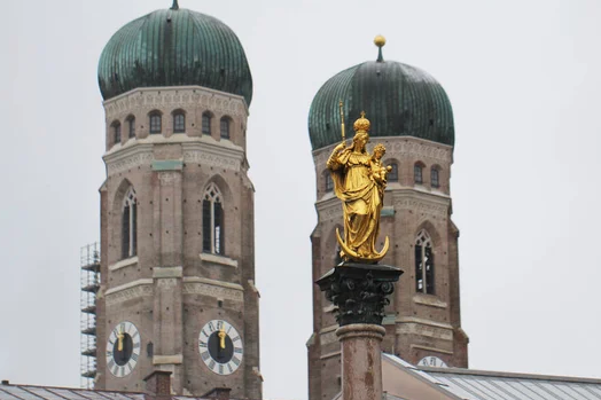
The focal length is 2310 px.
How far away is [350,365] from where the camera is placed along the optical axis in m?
41.4

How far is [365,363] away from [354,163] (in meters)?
3.80

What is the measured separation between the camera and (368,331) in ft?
137

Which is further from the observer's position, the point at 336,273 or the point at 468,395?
the point at 468,395

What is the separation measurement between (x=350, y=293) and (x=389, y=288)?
0.77 metres

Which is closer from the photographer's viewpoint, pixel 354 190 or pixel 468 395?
pixel 354 190

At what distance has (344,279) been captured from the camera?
137 feet

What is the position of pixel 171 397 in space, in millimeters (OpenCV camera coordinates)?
(-4340, 6636, 77781)

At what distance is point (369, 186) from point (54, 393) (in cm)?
3363

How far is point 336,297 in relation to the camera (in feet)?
138

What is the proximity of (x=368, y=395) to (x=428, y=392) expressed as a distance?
124 feet

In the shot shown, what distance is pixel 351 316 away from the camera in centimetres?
4168

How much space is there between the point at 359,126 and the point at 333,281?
2.99 meters

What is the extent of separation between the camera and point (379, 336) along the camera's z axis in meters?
41.8

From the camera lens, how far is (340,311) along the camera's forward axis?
4206cm

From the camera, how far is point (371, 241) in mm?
41905

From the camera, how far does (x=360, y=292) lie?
4174cm

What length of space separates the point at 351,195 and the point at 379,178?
629mm

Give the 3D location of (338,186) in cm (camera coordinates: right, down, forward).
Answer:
(71, -25, 4266)

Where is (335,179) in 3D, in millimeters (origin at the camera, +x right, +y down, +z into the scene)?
(646, -381, 42690)
